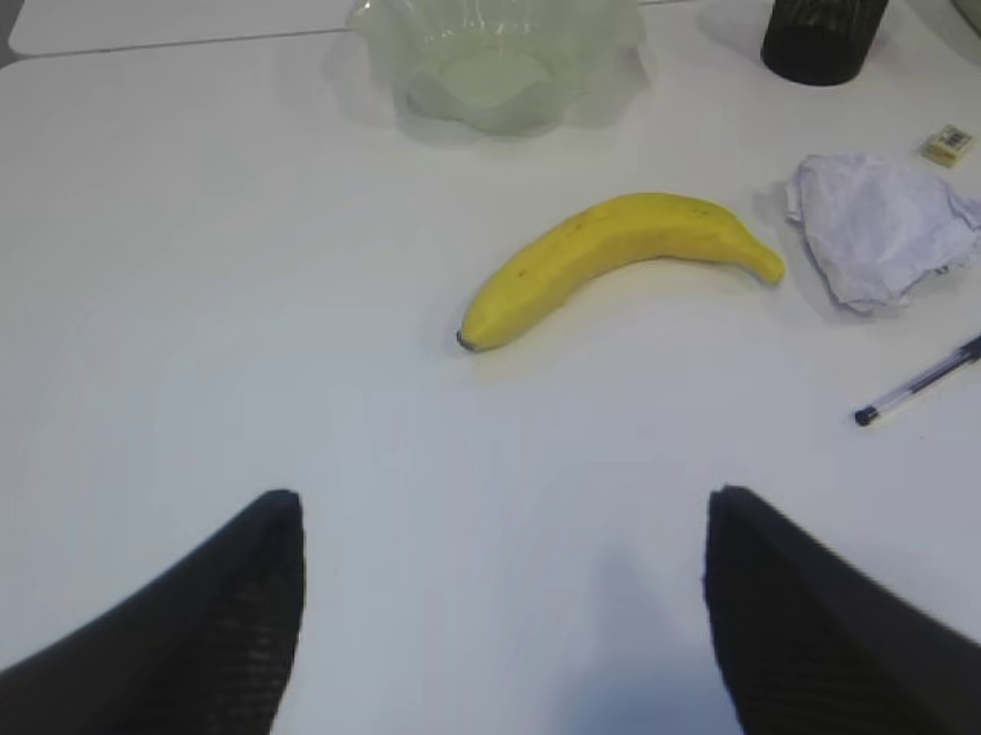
Tell me the gap between the fingertips and the banana. No need to be exact.
36 cm

